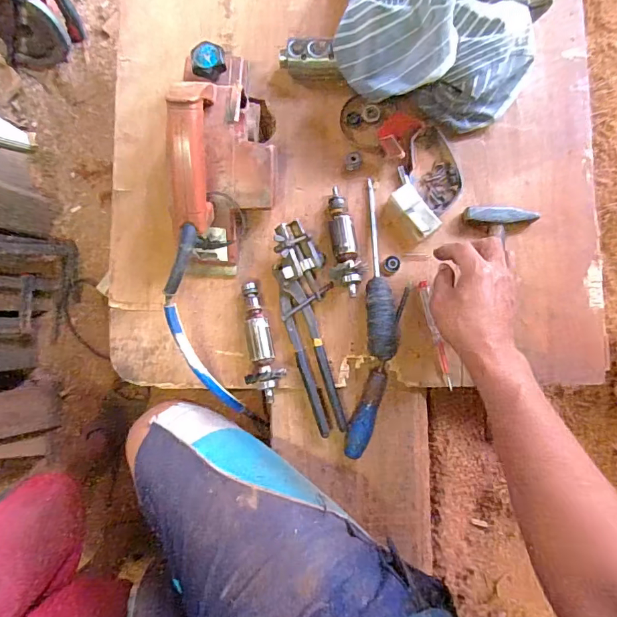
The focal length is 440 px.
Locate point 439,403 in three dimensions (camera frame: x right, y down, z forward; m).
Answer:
(0.185, 0.134, 0.617)

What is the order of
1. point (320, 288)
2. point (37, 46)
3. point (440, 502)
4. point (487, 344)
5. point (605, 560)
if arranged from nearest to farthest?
point (605, 560) < point (487, 344) < point (320, 288) < point (440, 502) < point (37, 46)

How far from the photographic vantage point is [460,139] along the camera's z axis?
58.7 centimetres

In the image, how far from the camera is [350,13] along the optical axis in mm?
488

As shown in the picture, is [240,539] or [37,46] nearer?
[240,539]

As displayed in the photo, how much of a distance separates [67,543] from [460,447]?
0.723 meters

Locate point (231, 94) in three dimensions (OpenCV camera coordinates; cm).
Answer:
(-8.7, -24.3, 49.9)

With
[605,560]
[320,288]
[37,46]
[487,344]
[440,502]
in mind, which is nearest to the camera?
[605,560]

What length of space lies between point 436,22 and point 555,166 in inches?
9.99

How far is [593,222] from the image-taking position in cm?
57.7

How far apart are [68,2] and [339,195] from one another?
4.168 ft

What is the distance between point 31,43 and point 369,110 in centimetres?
127.0

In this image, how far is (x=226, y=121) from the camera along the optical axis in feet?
1.642

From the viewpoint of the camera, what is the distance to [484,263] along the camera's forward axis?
1.490 ft

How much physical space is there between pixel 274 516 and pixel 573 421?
0.507m

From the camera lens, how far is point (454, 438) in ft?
2.049

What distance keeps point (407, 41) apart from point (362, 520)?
561 mm

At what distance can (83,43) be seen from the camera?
4.335 ft

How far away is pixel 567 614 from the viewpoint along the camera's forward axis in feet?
1.171

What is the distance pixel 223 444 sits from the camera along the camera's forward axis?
19.87 inches

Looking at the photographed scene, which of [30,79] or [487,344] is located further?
[30,79]

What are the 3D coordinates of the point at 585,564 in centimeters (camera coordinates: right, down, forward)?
(22.5, 20.8, 35.7)

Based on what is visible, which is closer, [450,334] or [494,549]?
[450,334]
